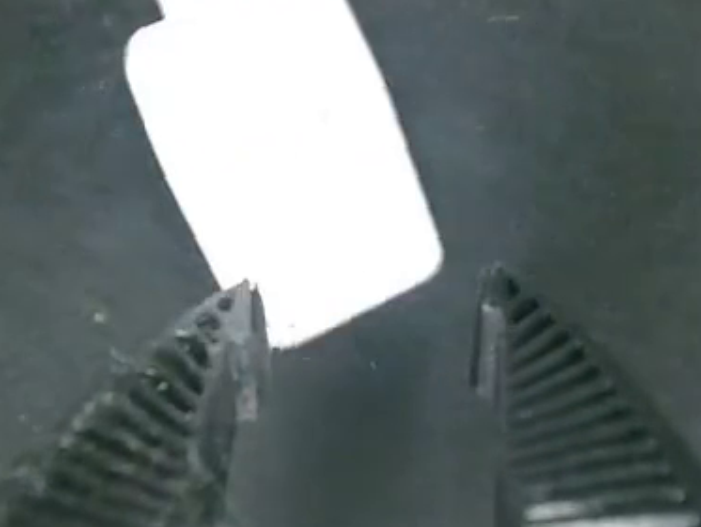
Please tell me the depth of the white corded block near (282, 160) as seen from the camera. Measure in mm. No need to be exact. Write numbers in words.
one hundred thirty-one millimetres
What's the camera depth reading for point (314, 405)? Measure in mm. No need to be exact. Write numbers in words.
one hundred fifty-four millimetres
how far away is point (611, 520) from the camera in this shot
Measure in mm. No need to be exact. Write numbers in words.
eighty-eight millimetres
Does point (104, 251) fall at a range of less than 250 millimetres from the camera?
yes
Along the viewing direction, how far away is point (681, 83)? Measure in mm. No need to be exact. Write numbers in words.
one hundred forty-six millimetres
